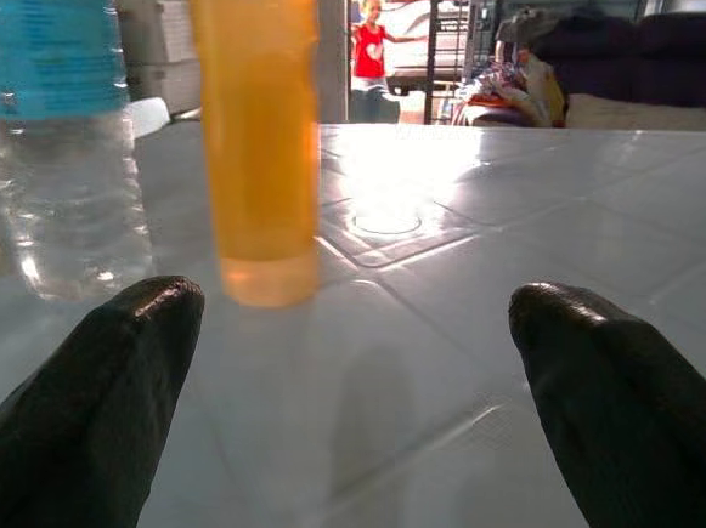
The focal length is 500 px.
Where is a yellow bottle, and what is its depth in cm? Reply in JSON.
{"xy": [257, 33], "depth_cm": 20.3}
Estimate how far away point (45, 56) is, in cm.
19.9
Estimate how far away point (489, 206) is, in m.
0.387
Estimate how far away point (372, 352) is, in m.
0.215
